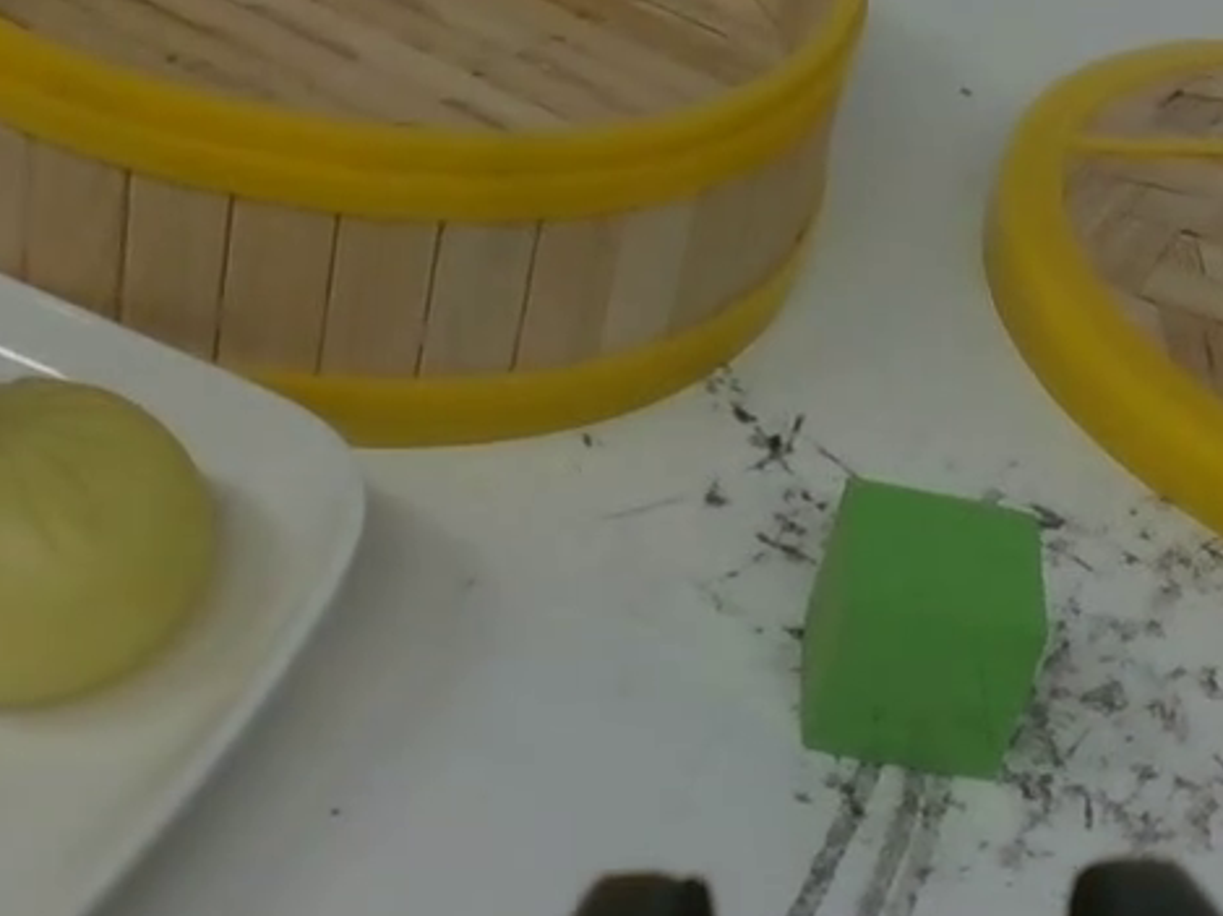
In this image, the depth of the green cube at (921, 632) is roughly 39 cm.
Measured across, the green cube at (921, 632) comes to 4 cm.
